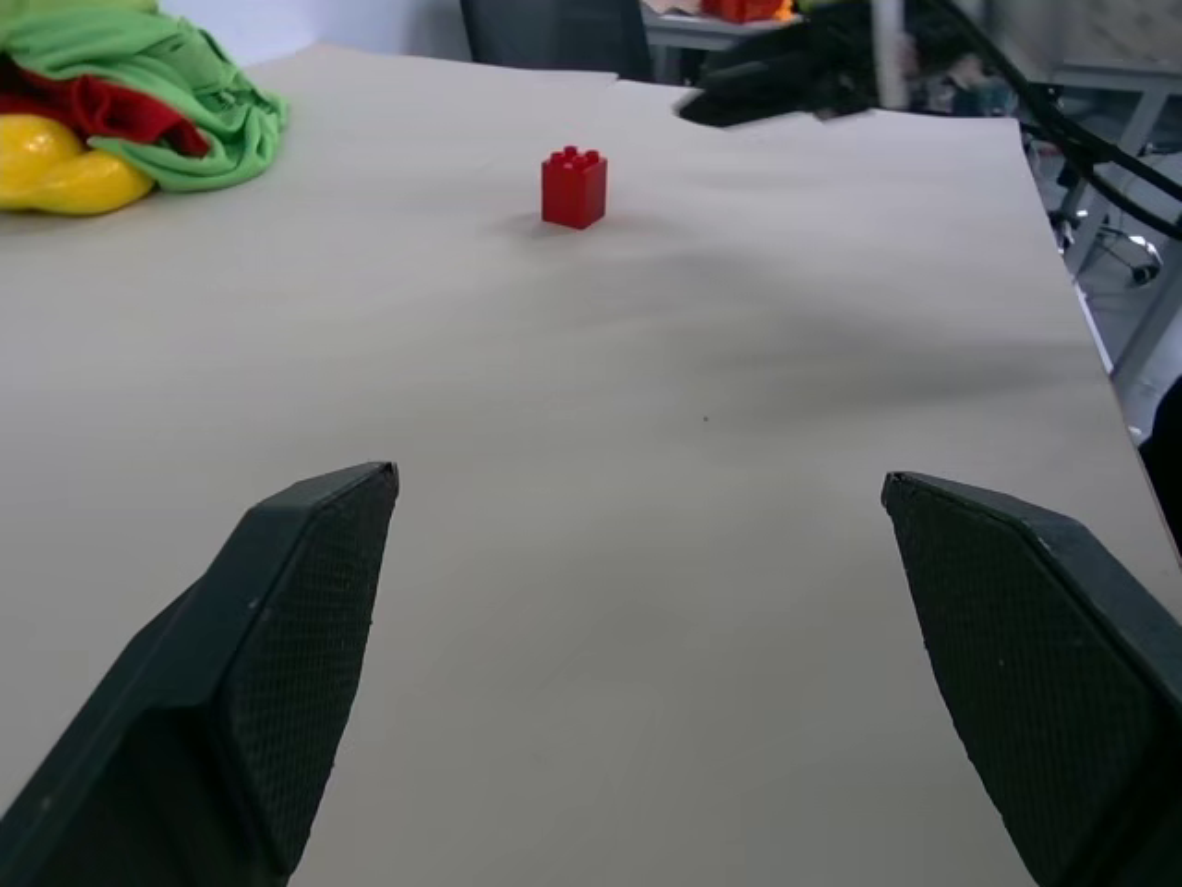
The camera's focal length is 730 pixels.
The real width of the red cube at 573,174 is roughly 3.9 centimetres.
